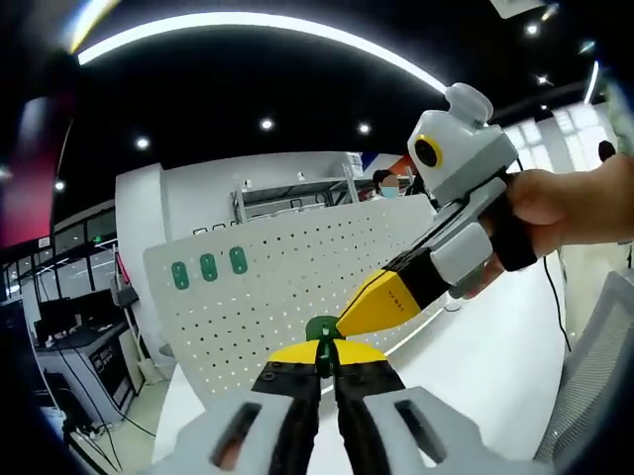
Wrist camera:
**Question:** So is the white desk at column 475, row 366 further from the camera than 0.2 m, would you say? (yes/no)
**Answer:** yes

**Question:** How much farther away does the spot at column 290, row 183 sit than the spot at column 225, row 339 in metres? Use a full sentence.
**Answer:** In this image, the spot at column 290, row 183 is behind the spot at column 225, row 339 by roughly 2.1 m.

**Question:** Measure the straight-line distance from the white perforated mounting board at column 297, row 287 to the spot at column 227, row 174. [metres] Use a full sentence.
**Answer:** The 3D distance between the white perforated mounting board at column 297, row 287 and the spot at column 227, row 174 comes to 2.8 m.

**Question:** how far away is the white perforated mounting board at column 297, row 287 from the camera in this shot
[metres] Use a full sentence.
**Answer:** The range from the camera to the white perforated mounting board at column 297, row 287 is 0.4 m.

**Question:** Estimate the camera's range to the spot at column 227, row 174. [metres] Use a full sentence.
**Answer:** The spot at column 227, row 174 sits 2.6 m from the camera.

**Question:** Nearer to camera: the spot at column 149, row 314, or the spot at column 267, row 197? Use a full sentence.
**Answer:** Between the spot at column 267, row 197 and the spot at column 149, row 314, the nearer to the camera turns out to be the spot at column 149, row 314.

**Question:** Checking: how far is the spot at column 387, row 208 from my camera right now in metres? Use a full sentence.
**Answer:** The spot at column 387, row 208 has a depth from the camera of 0.5 m.

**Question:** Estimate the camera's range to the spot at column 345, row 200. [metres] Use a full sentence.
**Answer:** The photo places the spot at column 345, row 200 at a depth of 3.4 m.

